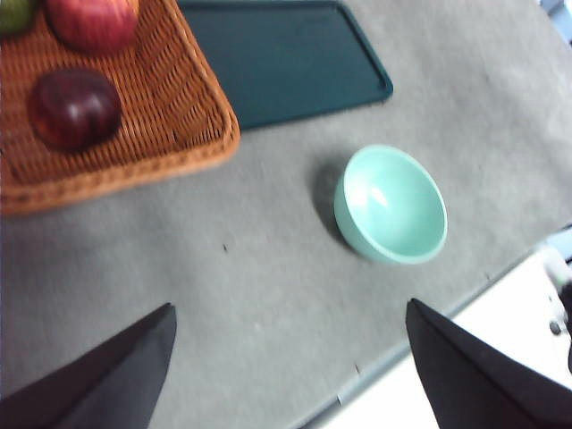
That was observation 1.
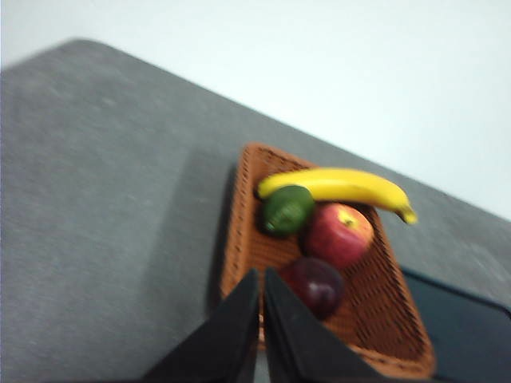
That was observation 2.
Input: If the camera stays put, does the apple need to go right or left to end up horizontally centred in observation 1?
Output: right
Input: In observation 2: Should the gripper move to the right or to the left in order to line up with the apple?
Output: right
